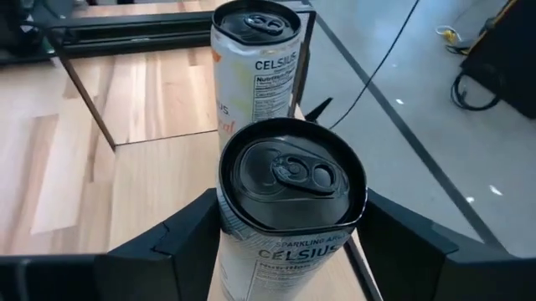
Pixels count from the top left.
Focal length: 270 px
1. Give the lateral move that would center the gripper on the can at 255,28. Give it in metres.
0.017 to the left
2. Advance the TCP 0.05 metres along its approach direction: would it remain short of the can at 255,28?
Yes.
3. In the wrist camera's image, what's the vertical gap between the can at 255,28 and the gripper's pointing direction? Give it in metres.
0.068 up
